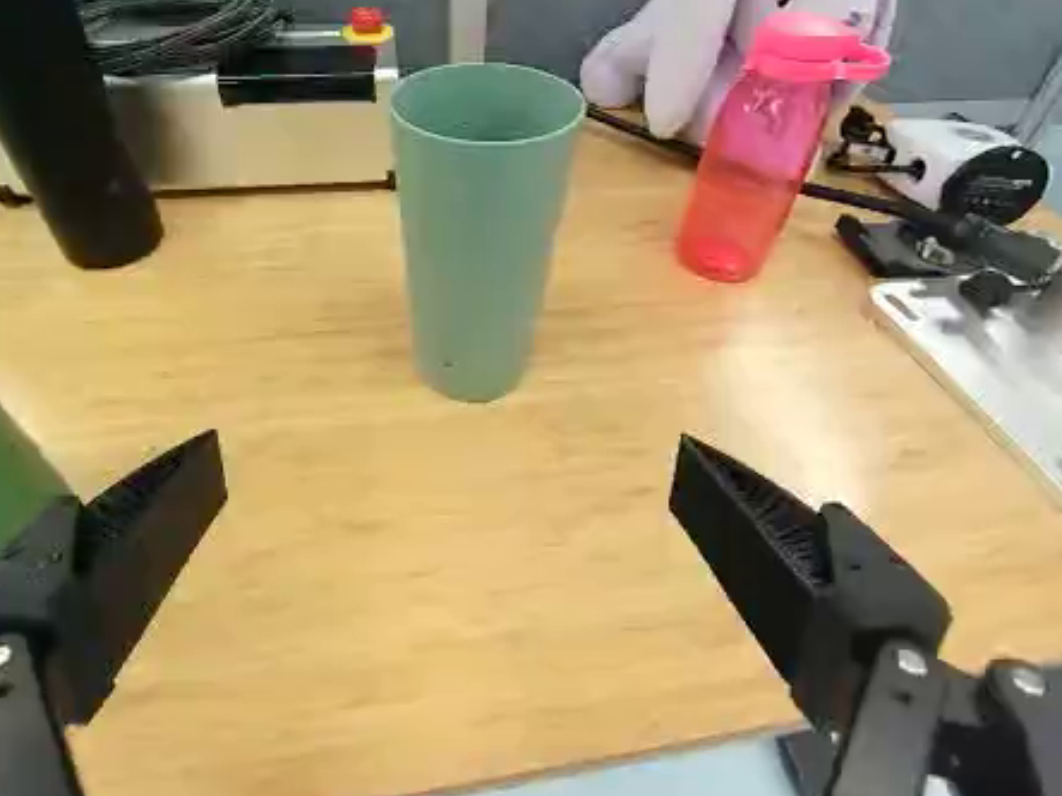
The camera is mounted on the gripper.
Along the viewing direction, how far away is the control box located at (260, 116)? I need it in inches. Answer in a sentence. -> Seen from the camera, the control box located at (260, 116) lies at a depth of 18.5 inches.
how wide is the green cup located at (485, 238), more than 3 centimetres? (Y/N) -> Y
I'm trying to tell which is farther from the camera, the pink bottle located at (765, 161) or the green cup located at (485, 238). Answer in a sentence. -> Of the pink bottle located at (765, 161) and the green cup located at (485, 238), the more remote from the camera is the pink bottle.
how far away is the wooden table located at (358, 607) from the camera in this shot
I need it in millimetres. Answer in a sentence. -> The range from the camera to the wooden table located at (358, 607) is 257 millimetres.
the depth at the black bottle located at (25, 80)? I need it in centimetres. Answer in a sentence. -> The range from the camera to the black bottle located at (25, 80) is 34.4 centimetres.
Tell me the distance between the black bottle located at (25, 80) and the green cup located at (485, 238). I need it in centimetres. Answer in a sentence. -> Measured in 3D, the distance from the black bottle located at (25, 80) to the green cup located at (485, 238) is 30.8 centimetres.
